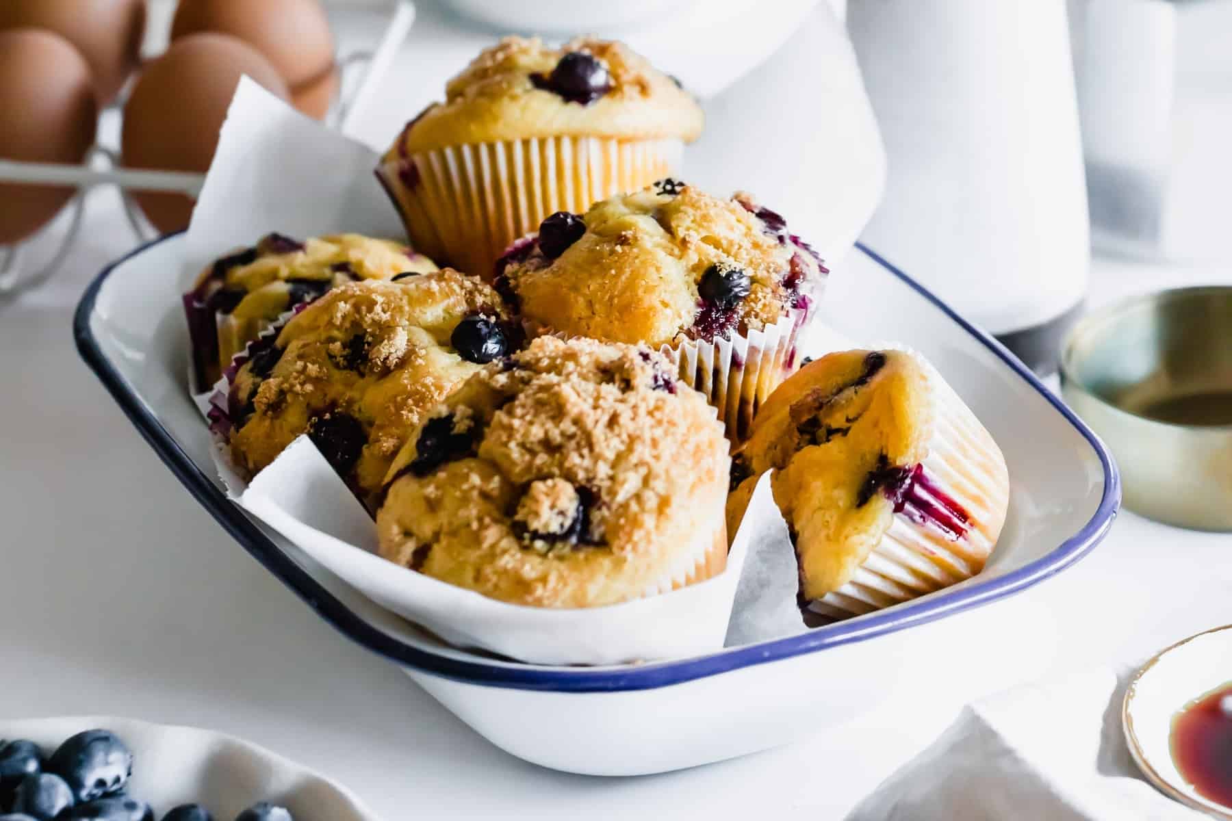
If I'm looking through this camera, how far away is the blueberry at pixel 92,765 (cm)? A rough figure will do. Number only.
36

I'd like the distance from the camera to the surface at 934,100. (Unit: cm) A rough figure will do. Number only.
53

Tell me how far into the scene the surface at 276,264 sits, measured from the camera. (Unit: cm) A rough figure will do. Number only.
51

Can you tell how far the ceramic dish at pixel 680,687 is from the camera (cm)? A rough figure will do. Number only.
37

Distance of the blueberry at pixel 92,765 relative to the ceramic dish at pixel 680,687 (cm)? A rough figure will do. Number only.
11

